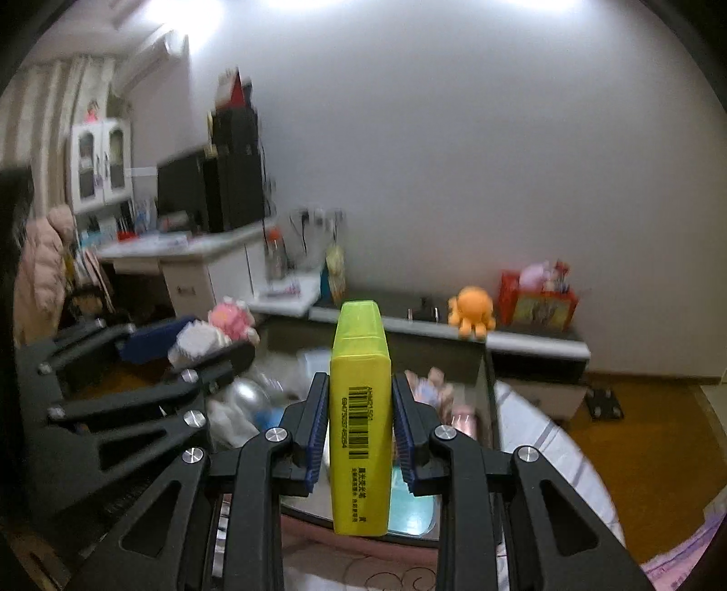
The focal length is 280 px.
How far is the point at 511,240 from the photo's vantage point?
3.505 feet

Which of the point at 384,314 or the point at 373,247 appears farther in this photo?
the point at 373,247

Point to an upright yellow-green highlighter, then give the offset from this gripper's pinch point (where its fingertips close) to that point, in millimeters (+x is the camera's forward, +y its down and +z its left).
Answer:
[361,455], offset (-31, 19, -1)

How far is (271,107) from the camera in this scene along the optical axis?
106.8 cm

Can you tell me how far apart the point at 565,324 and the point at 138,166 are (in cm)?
284.9

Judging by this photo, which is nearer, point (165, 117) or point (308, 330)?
point (308, 330)

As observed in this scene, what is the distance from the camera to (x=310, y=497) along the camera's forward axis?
0.183m

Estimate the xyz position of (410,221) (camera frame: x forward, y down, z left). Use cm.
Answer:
(116.4, -39.4, -22.8)

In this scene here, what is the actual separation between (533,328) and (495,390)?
963 millimetres

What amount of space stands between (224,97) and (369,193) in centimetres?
82.7

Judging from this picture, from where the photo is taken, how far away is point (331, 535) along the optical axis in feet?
0.473

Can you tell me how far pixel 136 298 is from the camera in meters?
1.643

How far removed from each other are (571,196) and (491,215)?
0.414 meters

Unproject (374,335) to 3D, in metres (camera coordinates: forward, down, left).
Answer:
(0.120, 0.010, -0.007)

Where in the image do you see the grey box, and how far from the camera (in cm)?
[486, 378], 25.7 cm

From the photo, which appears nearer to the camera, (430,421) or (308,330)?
(430,421)

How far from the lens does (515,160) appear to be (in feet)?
2.994

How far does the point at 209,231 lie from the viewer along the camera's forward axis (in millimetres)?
1066

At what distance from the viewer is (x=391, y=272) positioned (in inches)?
50.86
